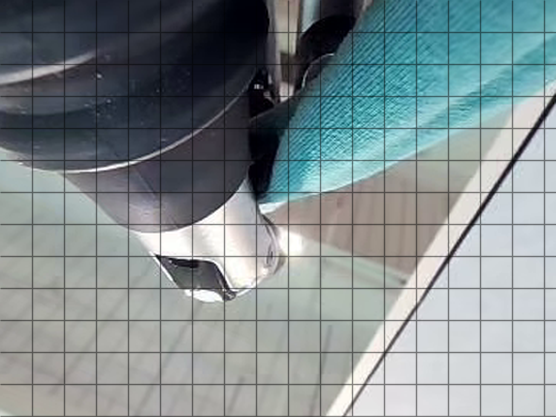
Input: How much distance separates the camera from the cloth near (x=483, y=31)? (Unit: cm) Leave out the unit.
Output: 5.1
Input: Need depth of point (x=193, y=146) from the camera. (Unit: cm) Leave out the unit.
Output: 6.7
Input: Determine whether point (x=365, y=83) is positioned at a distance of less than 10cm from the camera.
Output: Yes.
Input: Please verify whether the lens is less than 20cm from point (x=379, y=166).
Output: Yes.
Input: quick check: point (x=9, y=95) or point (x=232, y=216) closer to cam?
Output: point (x=9, y=95)
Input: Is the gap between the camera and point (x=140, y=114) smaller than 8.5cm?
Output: Yes.
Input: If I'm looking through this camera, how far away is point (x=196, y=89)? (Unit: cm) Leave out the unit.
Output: 5.9
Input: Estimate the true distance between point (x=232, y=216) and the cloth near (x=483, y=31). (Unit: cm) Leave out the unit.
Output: 4.8
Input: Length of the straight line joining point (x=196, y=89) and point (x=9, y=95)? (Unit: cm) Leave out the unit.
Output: 2.3
